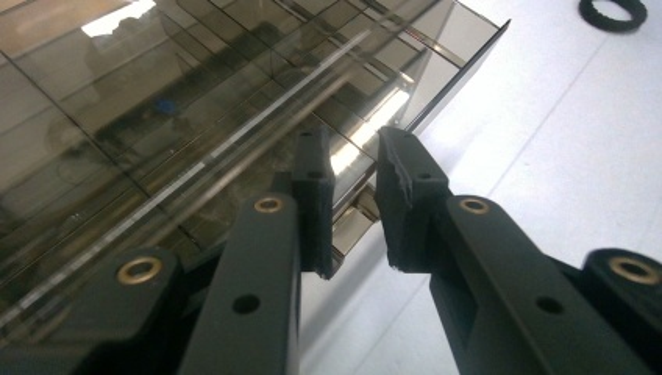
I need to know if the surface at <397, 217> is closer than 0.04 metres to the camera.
No.
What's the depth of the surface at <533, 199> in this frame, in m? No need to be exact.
Depth: 0.22 metres.
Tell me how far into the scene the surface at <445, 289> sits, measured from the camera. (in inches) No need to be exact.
The depth is 3 inches.
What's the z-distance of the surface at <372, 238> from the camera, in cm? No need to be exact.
The surface at <372, 238> sits about 20 centimetres away.
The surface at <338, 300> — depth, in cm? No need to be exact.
Somewhere near 18 centimetres.
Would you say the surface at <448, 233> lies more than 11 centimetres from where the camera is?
No.
